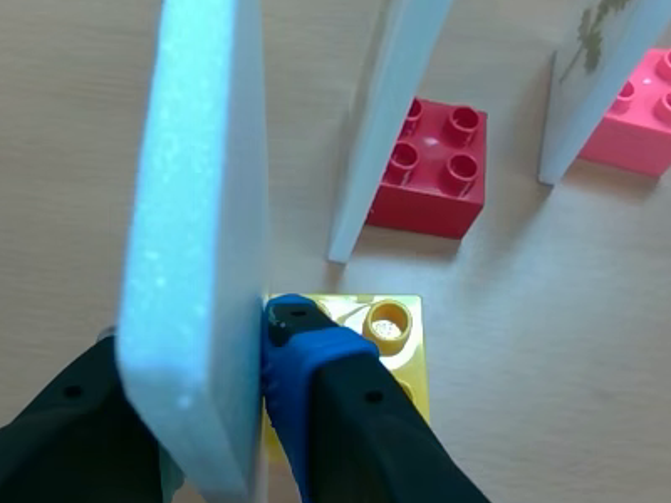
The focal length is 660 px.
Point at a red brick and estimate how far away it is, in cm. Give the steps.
Position in the image: (433, 163)
Edge pixels: (421, 234), (443, 102)
Size in the image = sqrt((443 - 421)^2 + (234 - 102)^2) = 134 px
Actual size ≈ 3.8 cm
Depth = focal length * actual size / size in the image = 660 * 3.8 / 134 = 18.7 cm
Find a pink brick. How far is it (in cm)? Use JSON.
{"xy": [646, 113], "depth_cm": 19.1}
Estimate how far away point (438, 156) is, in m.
0.184
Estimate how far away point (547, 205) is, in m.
0.205
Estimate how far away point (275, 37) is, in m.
0.231
